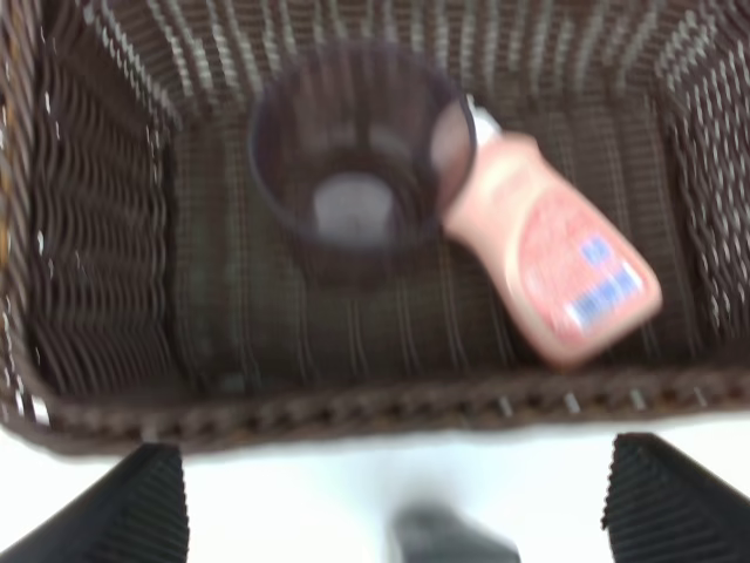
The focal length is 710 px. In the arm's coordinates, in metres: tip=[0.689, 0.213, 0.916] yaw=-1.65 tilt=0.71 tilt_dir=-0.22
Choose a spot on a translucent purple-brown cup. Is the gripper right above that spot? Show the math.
Translucent purple-brown cup: pixel (358, 154)
Spot straight below the gripper: (341, 485)
Error right in the picture ≈ 0.006 m
Error up in the picture ≈ 0.142 m
Picture right, in the arm's axes = (cos(yaw), sin(yaw)) = (cos(-1.65), sin(-1.65)) = (-0.079, -0.997)
Picture up, in the arm's axes = (-sin(yaw), cos(yaw)) = (0.997, -0.079)
Move = error right × picture right + error up × picture up = 0.006 × (-0.079, -0.997) + 0.142 × (0.997, -0.079) = (0.141, -0.017) m
Target = tip + move = (0.689, 0.213) + (0.141, -0.017) = (0.830, 0.196) m
Length of the move = √(0.141² + (-0.017)²) = 0.142 m
Lined up (within 0.02 m)? 0.142 ≥ 0.02, so no
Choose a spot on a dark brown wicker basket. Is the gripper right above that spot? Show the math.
Dark brown wicker basket: pixel (107, 224)
Spot straight below the gripper: (341, 485)
Error right in the picture ≈ -0.091 m
Error up in the picture ≈ 0.094 m
Picture right, in the arm's axes = (cos(yaw), sin(yaw)) = (cos(-1.65), sin(-1.65)) = (-0.079, -0.997)
Picture up, in the arm's axes = (-sin(yaw), cos(yaw)) = (0.997, -0.079)
Move = error right × picture right + error up × picture up = -0.091 × (-0.079, -0.997) + 0.094 × (0.997, -0.079) = (0.101, 0.083) m
Target = tip + move = (0.689, 0.213) + (0.101, 0.083) = (0.790, 0.296) m
Length of the move = √(0.101² + 0.083²) = 0.131 m
Lined up (within 0.02 m)? 0.131 ≥ 0.02, so no
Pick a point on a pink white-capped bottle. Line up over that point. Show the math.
Pink white-capped bottle: pixel (551, 251)
Spot straight below the gripper: (341, 485)
Error right in the picture ≈ 0.069 m
Error up in the picture ≈ 0.077 m
Picture right, in the arm's axes = (cos(yaw), sin(yaw)) = (cos(-1.65), sin(-1.65)) = (-0.079, -0.997)
Picture up, in the arm's axes = (-sin(yaw), cos(yaw)) = (0.997, -0.079)
Move = error right × picture right + error up × picture up = 0.069 × (-0.079, -0.997) + 0.077 × (0.997, -0.079) = (0.071, -0.075) m
Target = tip + move = (0.689, 0.213) + (0.071, -0.075) = (0.760, 0.138) m
Length of the move = √(0.071² + (-0.075)²) = 0.103 m
Lined up before the move (within 0.02 m)? 0.103 ≥ 0.02, so no
